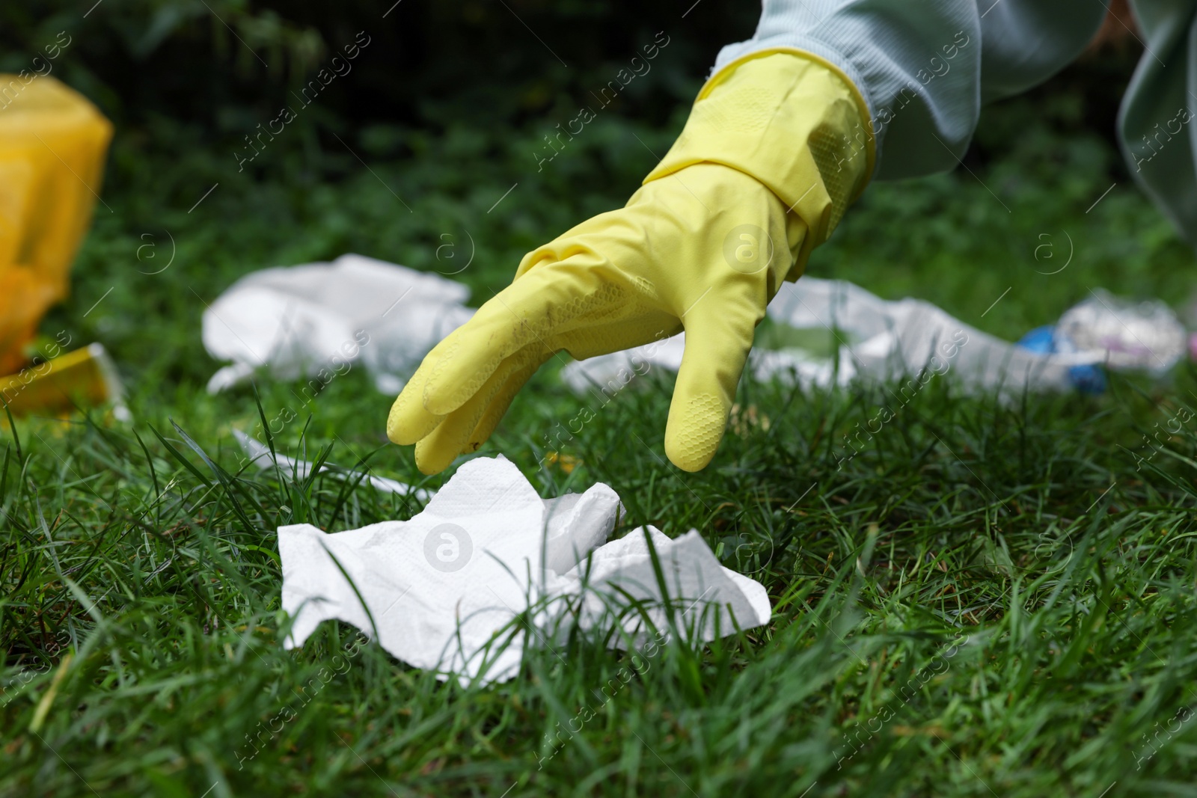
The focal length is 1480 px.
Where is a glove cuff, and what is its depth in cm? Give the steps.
Pixel: (783, 137)
Edges: (702, 89), (867, 182)
Size in the image = √((867 − 702)² + (182 − 89)²) = 189 px
Real size ≈ 8.7 cm
Depth = focal length × real size / size in the image = 1480 × 8.7 / 189 = 68.1 cm
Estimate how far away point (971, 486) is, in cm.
69.9
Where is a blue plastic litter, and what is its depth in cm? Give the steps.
Pixel: (1061, 347)
Edges: (1029, 331), (1104, 390)
Size in the image = √((1104 − 1029)² + (390 − 331)²) = 95 px
Real size ≈ 5.8 cm
Depth = focal length × real size / size in the image = 1480 × 5.8 / 95 = 90.4 cm
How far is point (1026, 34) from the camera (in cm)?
77.0
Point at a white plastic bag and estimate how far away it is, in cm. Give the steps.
Pixel: (331, 322)
Edges: (203, 334), (472, 310)
Size in the image = √((472 − 203)² + (334 − 310)²) = 270 px
Real size ≈ 18.3 cm
Depth = focal length × real size / size in the image = 1480 × 18.3 / 270 = 100.3 cm
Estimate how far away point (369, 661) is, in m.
0.578
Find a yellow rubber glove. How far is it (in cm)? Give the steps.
Pixel: (663, 262)
Edges: (419, 463), (861, 101)
Size in the image = √((861 − 419)² + (463 − 101)²) = 571 px
Real size ≈ 25.5 cm
Depth = focal length × real size / size in the image = 1480 × 25.5 / 571 = 66.1 cm
